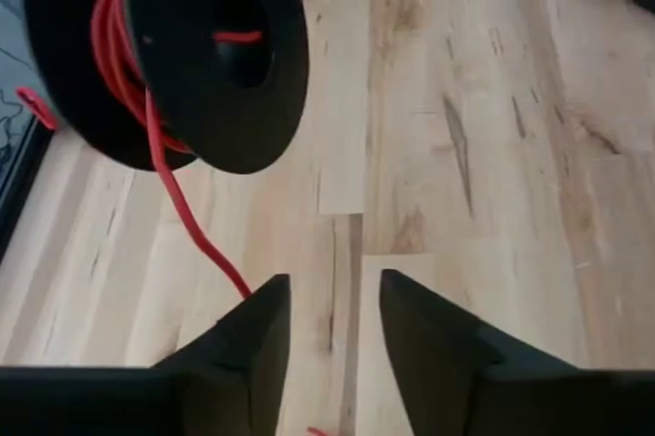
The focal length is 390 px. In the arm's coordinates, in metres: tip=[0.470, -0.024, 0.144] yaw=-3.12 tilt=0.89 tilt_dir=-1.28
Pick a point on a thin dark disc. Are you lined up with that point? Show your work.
Thin dark disc: at (95, 113)
Going straight down, the gripper lands at: (400, 366)
Offset right in the picture ≈ -0.042 m
Offset up in the picture ≈ 0.029 m
Picture right, in the arm's axes = (cos(yaw), sin(yaw)) = (cos(-3.12), sin(-3.12)) = (-1.000, -0.022)
Picture up, in the arm's axes = (-sin(yaw), cos(yaw)) = (0.022, -1.000)
Move = offset right * picture right + offset up * picture up = -0.042 * (-1.000, -0.022) + 0.029 * (0.022, -1.000) = (0.043, -0.028) m
Goal = tip + move = (0.470, -0.024) + (0.043, -0.028) = (0.513, -0.052) m
Length of the move = sqrt(0.043^2 + (-0.028)^2) = 0.051 m
Lined up (within 0.02 m)? 0.051 >= 0.02, so no
